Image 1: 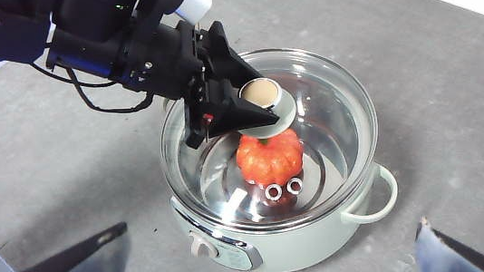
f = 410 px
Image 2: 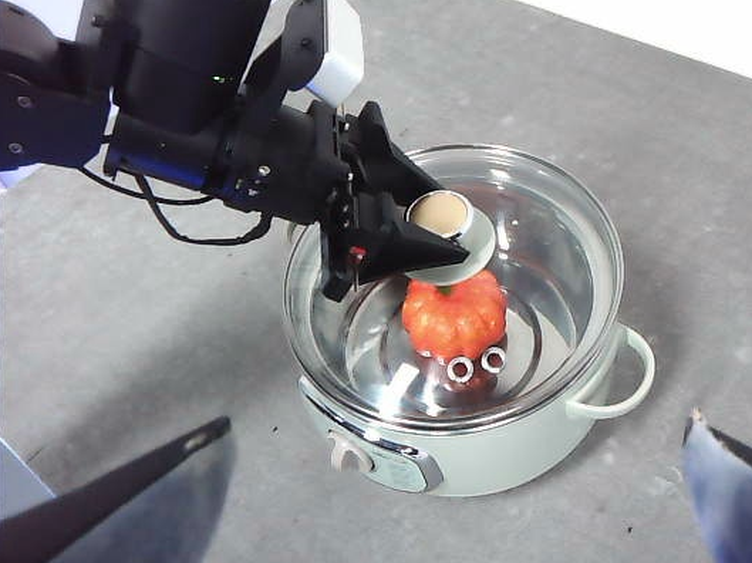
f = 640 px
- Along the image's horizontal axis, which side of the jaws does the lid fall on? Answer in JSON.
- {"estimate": "right"}
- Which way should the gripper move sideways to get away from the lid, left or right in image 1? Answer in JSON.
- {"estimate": "left"}
